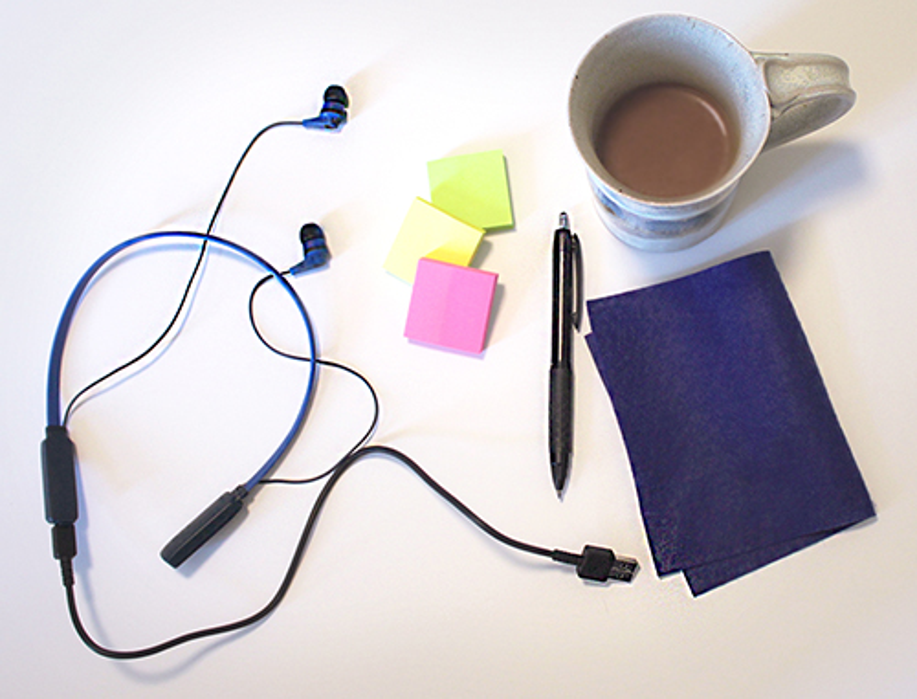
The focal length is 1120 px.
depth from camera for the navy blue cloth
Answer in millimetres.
535 millimetres.
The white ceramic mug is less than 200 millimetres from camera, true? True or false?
False.
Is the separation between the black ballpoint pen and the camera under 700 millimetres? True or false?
True.
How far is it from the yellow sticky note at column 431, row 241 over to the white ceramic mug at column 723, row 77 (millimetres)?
160 millimetres.
